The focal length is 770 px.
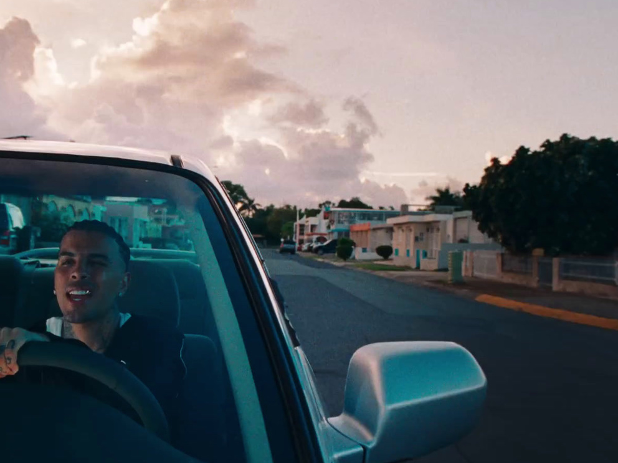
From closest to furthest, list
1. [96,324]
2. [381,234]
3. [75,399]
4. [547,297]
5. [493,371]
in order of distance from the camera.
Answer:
[75,399] < [96,324] < [493,371] < [547,297] < [381,234]

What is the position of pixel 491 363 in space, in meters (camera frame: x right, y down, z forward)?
(2.04, 1.48, 8.86)

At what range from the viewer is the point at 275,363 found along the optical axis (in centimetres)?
142

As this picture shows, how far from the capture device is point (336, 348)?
956 centimetres

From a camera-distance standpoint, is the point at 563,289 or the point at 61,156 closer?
the point at 61,156

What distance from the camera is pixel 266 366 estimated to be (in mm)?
1425

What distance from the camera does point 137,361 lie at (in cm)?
146

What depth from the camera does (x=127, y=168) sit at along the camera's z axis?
1.65 metres

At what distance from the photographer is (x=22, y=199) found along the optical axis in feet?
5.50

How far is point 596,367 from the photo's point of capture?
29.5ft

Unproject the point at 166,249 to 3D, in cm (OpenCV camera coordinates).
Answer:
(-31, 4, 169)

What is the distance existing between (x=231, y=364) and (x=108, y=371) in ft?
0.87

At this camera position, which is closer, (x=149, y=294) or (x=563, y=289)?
(x=149, y=294)

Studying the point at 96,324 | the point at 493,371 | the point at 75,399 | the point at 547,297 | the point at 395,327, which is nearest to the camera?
the point at 75,399

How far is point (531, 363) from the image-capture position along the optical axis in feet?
29.5

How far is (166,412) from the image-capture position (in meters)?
1.38

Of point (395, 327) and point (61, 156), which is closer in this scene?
point (61, 156)

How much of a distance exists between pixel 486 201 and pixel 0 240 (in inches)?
1023

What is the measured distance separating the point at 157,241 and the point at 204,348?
0.27m

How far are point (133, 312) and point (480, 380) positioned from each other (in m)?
0.84

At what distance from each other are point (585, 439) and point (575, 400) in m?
1.45

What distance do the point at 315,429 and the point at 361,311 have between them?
43.9 feet

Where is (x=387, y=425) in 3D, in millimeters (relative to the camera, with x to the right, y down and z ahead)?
(162, 406, 1631)
